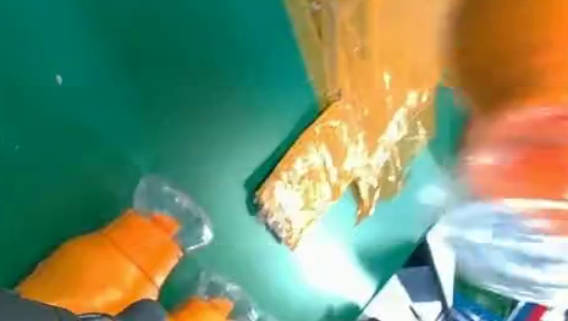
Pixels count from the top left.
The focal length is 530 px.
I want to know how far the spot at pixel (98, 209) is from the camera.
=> 34.2 centimetres.
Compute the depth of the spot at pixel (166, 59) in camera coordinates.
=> 33.2 centimetres.
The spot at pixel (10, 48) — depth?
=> 25.4 centimetres.
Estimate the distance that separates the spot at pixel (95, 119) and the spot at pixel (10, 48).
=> 6.9 centimetres.
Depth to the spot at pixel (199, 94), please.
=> 36.8 centimetres.
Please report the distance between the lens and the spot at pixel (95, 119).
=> 31.1 centimetres.
